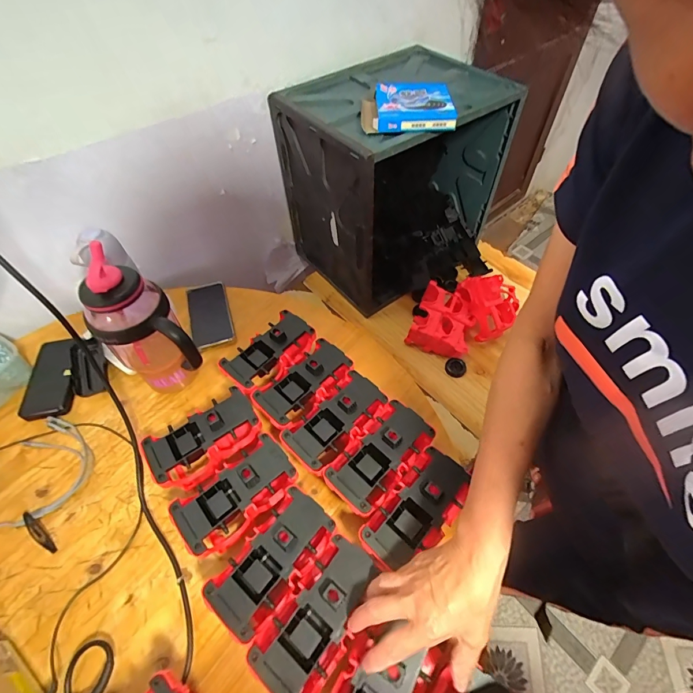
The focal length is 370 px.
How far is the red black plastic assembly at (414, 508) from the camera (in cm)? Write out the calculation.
Edge pixels: (463, 467), (379, 566)
Physical size: about 16.1 cm
Size in pixels = sqrt((463 - 379)^2 + (566 - 467)^2) = 130 px
Distance = focal length * physical size / size in pixels = 370 * 16.1 / 130 = 45.8 cm
